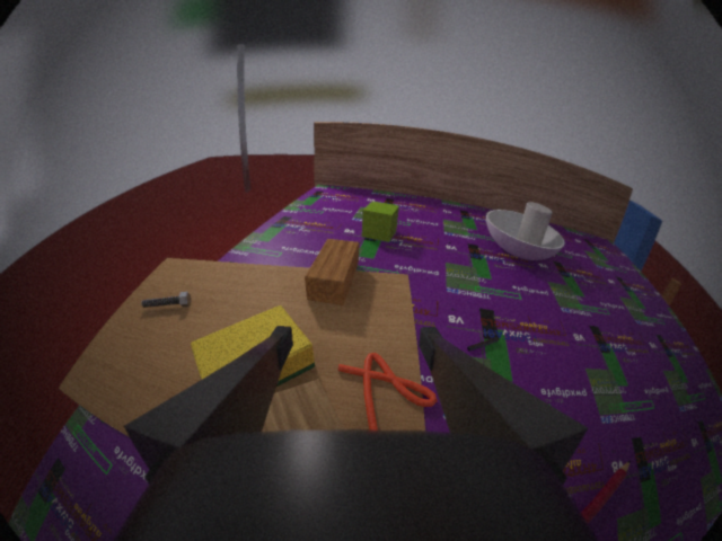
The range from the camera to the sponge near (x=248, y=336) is 0.204m.
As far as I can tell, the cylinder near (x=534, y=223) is 0.376m from the camera.
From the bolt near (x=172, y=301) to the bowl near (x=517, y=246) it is 0.473m.
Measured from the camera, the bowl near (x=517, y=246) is 0.361m away.
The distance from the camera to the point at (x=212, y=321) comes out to 0.254m.
